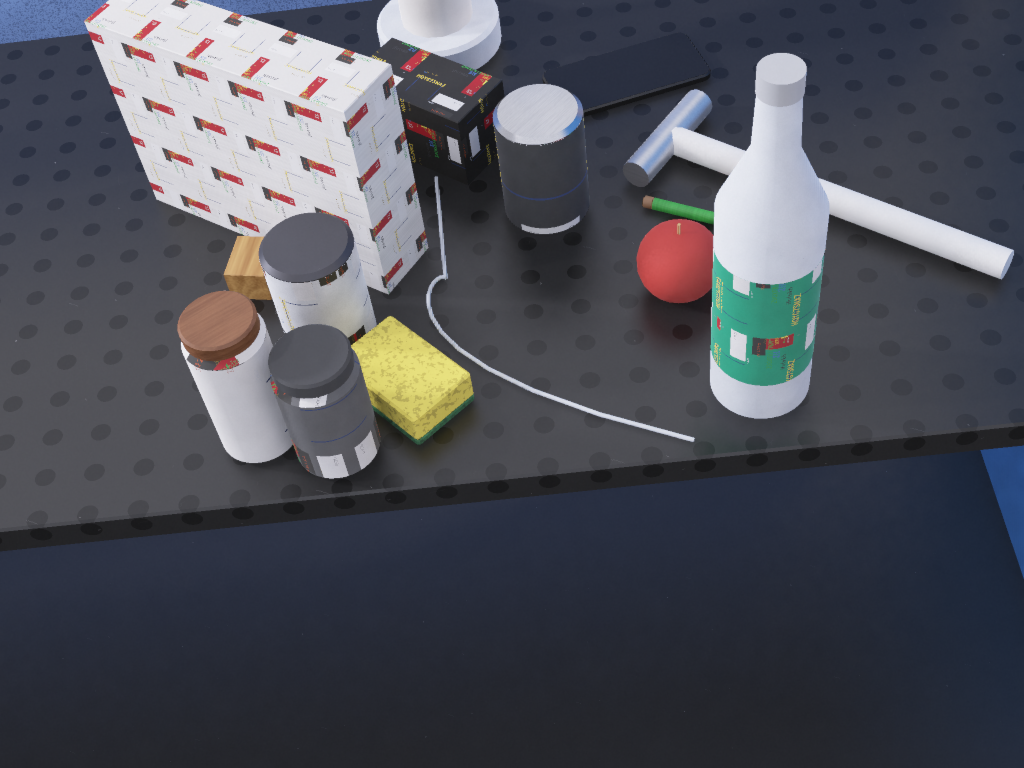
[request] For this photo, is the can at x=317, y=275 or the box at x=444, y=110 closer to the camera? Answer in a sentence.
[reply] In this photo, of the can at x=317, y=275 and the box at x=444, y=110, the one closer to the camera is the can.
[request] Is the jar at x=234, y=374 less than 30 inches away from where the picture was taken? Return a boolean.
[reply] False
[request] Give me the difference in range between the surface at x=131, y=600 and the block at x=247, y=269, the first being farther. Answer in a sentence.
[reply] Relative to the camera, the surface at x=131, y=600 is deeper than the block at x=247, y=269 by 24.9 inches.
